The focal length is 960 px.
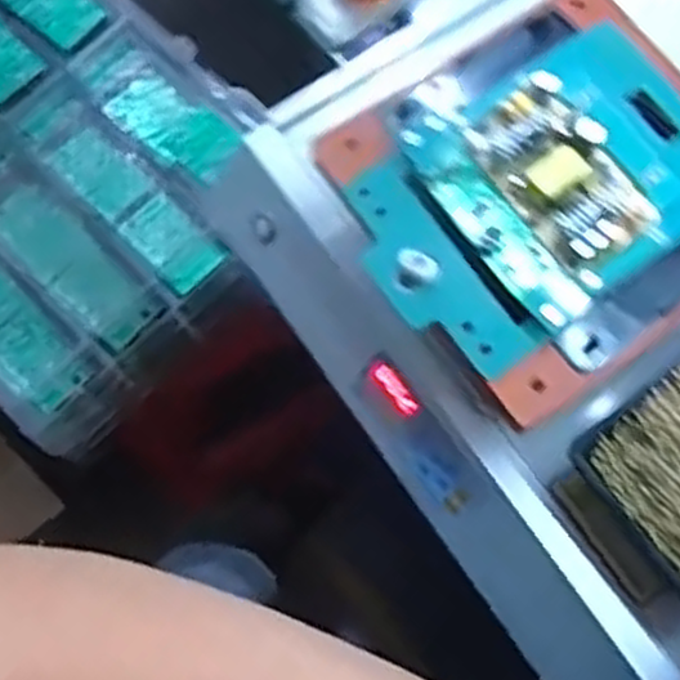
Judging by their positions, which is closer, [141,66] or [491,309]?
[491,309]

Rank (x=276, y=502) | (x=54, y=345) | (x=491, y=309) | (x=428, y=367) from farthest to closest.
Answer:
(x=276, y=502) > (x=54, y=345) > (x=428, y=367) > (x=491, y=309)

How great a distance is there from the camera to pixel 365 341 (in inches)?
22.59

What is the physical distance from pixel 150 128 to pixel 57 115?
0.094m

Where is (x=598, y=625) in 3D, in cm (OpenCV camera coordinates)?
(13.9, 15.3, 50.5)

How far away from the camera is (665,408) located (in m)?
0.484

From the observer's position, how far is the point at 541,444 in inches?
21.13

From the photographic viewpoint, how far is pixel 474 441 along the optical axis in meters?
0.544

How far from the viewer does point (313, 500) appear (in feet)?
4.578

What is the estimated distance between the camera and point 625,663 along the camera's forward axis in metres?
0.495

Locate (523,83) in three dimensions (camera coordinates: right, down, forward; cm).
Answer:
(10.1, -14.1, 51.5)

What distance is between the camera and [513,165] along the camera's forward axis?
493mm

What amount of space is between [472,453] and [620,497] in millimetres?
92

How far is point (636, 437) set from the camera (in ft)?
1.615

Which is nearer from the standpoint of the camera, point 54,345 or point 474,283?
point 474,283

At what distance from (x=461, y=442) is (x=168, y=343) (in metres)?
0.484

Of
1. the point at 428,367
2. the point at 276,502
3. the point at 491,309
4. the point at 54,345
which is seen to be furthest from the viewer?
the point at 276,502

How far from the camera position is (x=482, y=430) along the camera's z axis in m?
0.544

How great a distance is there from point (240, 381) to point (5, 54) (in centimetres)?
52.7

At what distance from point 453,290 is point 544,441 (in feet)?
0.356

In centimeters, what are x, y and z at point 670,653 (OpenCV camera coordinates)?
(17.8, 16.9, 50.4)

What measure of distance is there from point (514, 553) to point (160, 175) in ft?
1.968

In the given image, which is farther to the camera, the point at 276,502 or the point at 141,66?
the point at 276,502
